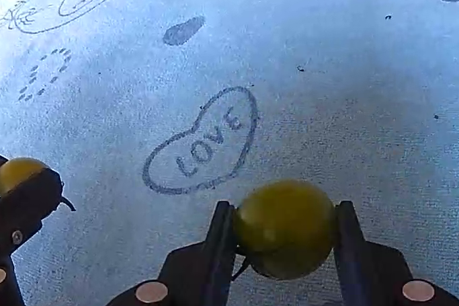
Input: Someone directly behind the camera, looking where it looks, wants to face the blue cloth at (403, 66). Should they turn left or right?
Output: right
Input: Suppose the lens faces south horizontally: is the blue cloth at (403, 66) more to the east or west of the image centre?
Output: west
